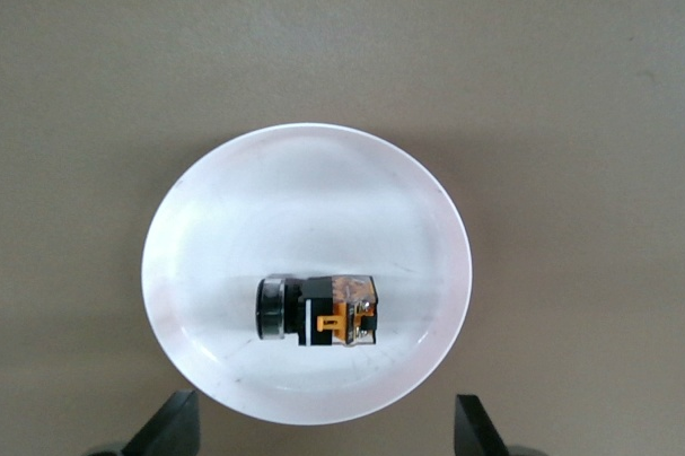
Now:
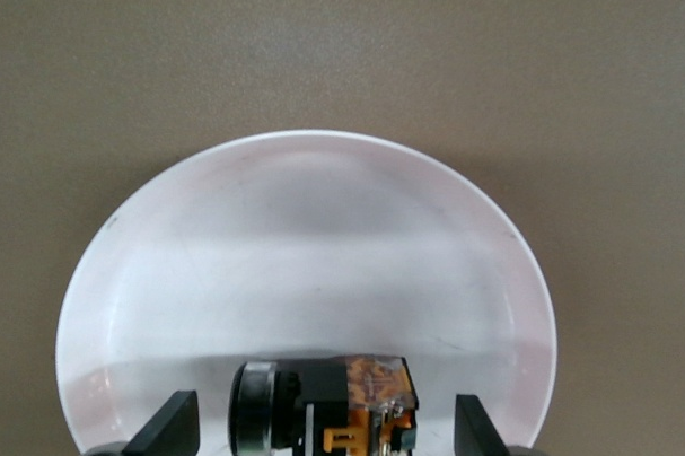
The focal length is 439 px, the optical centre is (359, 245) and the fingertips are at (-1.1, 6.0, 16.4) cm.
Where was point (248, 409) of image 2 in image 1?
[268, 306]
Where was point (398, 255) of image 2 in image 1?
[367, 206]
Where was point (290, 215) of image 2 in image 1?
[292, 178]
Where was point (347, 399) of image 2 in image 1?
[332, 297]
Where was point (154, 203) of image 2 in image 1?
[203, 172]
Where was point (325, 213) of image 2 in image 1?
[316, 177]
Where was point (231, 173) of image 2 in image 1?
[253, 150]
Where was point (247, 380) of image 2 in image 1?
[266, 287]
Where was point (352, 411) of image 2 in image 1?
[335, 305]
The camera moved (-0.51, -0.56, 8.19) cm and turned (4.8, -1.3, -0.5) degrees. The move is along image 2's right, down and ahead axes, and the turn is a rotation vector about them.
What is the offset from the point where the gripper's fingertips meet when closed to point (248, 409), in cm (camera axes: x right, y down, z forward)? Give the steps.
Same point in image 1: (268, 306)
Lens distortion: small
Corrected for the turn = (268, 306) rotated by (-4.8, 1.3, 0.5) degrees = (276, 343)
Parallax in y = 343 - 409 = -66 px
Pixels from centre = 343 - 245 = 98 px
Depth = (focal length * move down - pixels from centre * move ahead) / parallax = (439 * (-0.56) - 98 * 8.19) / (-66) = (-245.84 - 802.62) / (-66) = -1048.46 / (-66) = 15.9 cm
Right of the camera = (x - centre x) * depth / focal length = (248 - 359) * 15.9 / 439 = -4.0 cm
Down from the camera = (y - centre y) * depth / focal length = (409 - 245) * 15.9 / 439 = 5.9 cm
From the fingertips = (right, down, depth) - fingertips = (-4.0, 5.9, 15.9) - (-1.1, 6.0, 16.4) = (-2.9, -0.1, -0.5) cm
Between the fingers? maybe
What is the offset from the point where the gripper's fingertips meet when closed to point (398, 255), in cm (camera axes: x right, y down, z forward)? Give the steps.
Same point in image 1: (367, 206)
Lens distortion: small
Corrected for the turn = (367, 206) rotated by (-4.8, 1.3, 0.5) degrees = (377, 243)
Parallax in x = 377 - 398 = -21 px
Pixels from centre = 377 - 359 = 18 px
Depth = (focal length * move right - pixels from centre * move ahead) / parallax = (439 * (-0.51) - 18 * 8.19) / (-21) = (-223.89 - 147.42) / (-21) = -371.31 / (-21) = 17.7 cm
Right of the camera = (x - centre x) * depth / focal length = (398 - 359) * 17.7 / 439 = 1.6 cm
Down from the camera = (y - centre y) * depth / focal length = (255 - 245) * 17.7 / 439 = 0.4 cm
From the fingertips = (right, down, depth) - fingertips = (1.6, 0.4, 17.7) - (-1.1, 6.0, 16.4) = (2.7, -5.6, 1.3) cm
Between the fingers? no
